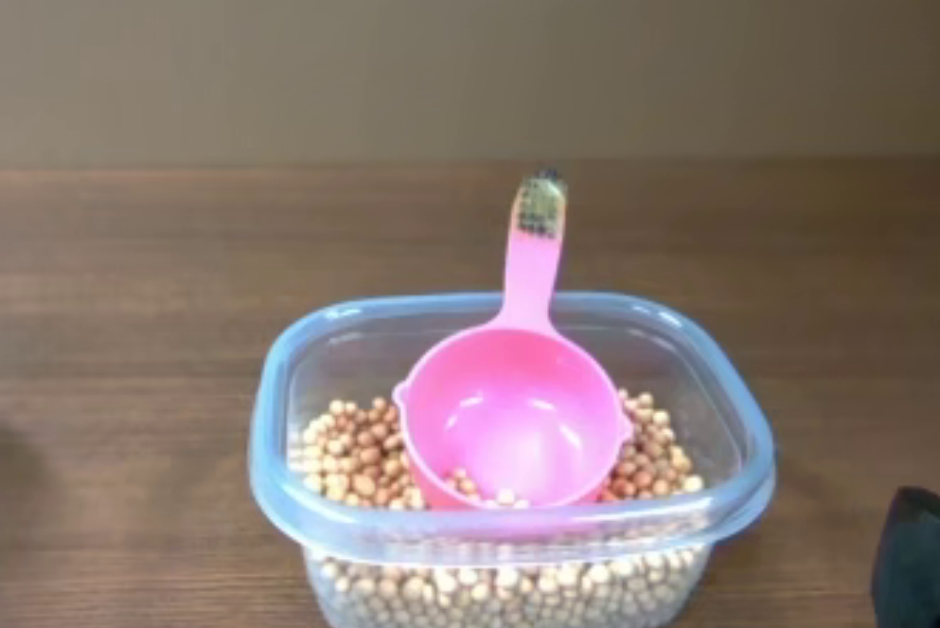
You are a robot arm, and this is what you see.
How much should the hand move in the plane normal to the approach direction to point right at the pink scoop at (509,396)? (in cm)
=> The in-plane displacement from the gripper axis to the pink scoop at (509,396) amounts to 2.6 cm to the right and 13.5 cm down.
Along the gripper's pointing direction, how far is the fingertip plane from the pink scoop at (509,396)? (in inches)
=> About 7.9 in along the axis.
